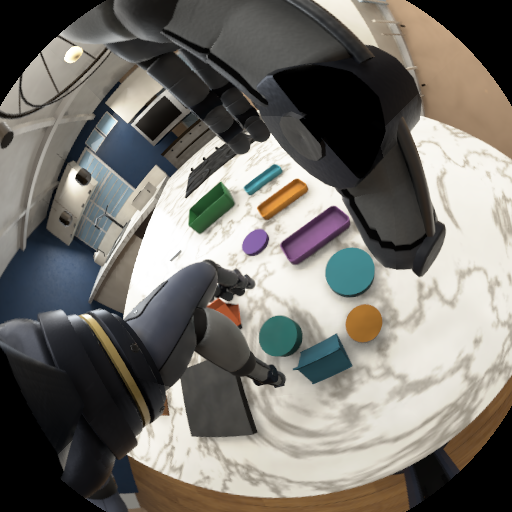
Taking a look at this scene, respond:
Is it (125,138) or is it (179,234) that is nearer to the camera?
(179,234)

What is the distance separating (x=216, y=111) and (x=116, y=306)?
13.879 feet

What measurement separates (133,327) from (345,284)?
0.22m

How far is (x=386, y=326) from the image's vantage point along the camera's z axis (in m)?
0.16

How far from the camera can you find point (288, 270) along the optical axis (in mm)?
286

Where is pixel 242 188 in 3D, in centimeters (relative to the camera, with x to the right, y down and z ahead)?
(-4.3, -21.4, 53.8)

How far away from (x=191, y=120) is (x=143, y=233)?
6.601 ft

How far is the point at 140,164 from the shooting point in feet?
8.04

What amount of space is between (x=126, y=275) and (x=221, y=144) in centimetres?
262.1

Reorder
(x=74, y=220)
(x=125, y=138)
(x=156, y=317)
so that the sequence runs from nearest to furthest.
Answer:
(x=156, y=317) → (x=125, y=138) → (x=74, y=220)

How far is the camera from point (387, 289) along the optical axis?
18.1 centimetres

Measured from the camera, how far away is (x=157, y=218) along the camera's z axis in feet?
3.56

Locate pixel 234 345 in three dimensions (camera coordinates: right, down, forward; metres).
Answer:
(-0.013, 0.052, 0.095)

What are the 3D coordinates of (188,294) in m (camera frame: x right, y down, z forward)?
(-0.038, 0.022, 0.094)

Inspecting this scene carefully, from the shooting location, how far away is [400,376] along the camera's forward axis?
0.390 ft

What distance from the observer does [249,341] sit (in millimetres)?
257

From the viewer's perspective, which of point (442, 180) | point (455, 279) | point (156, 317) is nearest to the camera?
point (156, 317)

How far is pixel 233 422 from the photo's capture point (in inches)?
6.99

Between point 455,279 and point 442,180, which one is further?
point 442,180

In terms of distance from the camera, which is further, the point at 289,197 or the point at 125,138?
the point at 125,138

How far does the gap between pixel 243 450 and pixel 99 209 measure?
4.19 metres

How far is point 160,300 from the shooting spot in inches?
3.21

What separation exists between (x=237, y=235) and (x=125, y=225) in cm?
337.0
